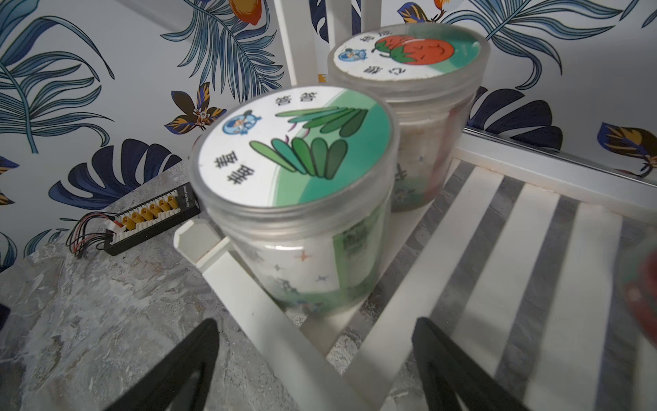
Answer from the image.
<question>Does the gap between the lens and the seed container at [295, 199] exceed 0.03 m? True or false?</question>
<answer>True.</answer>
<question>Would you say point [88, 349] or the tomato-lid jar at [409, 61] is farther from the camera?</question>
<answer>Point [88, 349].</answer>
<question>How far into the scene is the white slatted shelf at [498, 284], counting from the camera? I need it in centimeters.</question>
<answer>Approximately 12.7 cm.</answer>
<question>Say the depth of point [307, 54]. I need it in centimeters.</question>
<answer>Approximately 14.0 cm.</answer>
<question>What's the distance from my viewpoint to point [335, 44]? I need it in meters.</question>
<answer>Approximately 0.157 m.</answer>
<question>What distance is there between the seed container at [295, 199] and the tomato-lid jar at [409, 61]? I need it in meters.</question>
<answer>Approximately 0.097 m.</answer>
